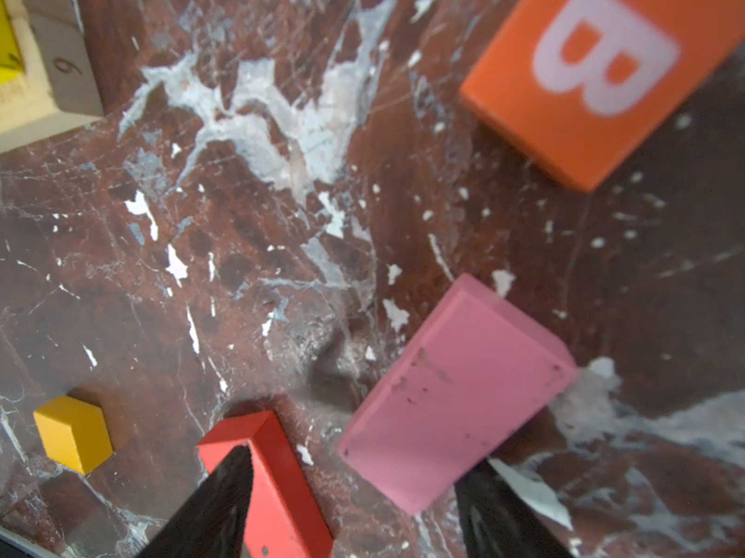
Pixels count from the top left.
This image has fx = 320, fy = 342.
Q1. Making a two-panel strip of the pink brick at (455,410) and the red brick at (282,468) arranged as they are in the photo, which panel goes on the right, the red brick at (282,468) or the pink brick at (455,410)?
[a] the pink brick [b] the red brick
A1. [a] the pink brick

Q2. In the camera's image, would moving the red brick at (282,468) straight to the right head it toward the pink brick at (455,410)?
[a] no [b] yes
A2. [b] yes

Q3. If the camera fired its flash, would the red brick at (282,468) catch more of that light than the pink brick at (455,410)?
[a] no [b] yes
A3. [a] no

